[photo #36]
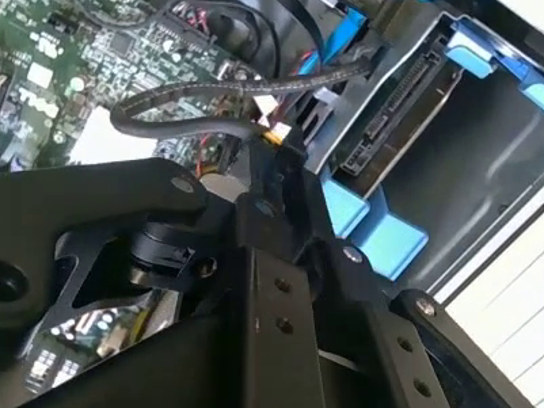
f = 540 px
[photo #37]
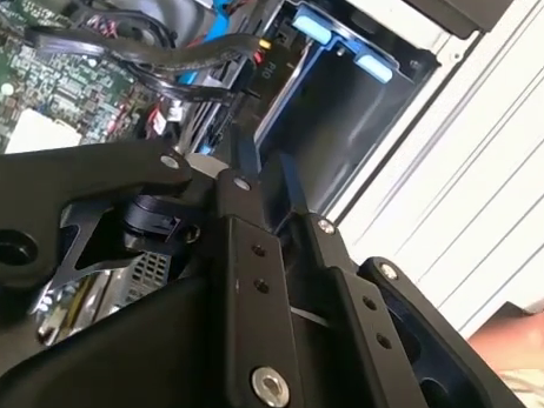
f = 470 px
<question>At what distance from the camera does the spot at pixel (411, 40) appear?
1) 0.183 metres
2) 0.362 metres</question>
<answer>1)</answer>
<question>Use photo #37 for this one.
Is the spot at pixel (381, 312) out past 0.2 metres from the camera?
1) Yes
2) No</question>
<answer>2)</answer>
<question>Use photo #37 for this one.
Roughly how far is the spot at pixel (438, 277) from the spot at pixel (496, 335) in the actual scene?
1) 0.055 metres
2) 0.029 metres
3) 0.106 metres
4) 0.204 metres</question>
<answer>4)</answer>
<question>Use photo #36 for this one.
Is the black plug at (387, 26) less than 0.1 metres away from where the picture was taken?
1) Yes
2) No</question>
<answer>2)</answer>
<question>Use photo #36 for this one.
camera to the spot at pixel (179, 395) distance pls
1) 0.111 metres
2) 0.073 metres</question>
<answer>2)</answer>
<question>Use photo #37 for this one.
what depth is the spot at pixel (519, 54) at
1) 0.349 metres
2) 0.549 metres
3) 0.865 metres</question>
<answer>1)</answer>
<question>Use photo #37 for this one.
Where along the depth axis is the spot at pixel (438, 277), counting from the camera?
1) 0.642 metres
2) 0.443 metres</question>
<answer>2)</answer>
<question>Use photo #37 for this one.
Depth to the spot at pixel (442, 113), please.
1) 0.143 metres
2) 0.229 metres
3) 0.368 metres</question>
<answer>3)</answer>
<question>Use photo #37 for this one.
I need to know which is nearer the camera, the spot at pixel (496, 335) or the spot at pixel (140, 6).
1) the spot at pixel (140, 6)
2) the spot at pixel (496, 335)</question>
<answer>1)</answer>
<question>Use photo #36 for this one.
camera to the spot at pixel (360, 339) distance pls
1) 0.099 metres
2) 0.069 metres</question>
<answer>1)</answer>
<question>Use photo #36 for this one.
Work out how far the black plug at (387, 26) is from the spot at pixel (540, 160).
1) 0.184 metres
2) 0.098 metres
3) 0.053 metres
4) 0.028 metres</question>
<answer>2)</answer>
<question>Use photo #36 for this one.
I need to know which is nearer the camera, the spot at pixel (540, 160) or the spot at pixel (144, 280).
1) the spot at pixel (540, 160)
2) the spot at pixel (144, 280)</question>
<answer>2)</answer>
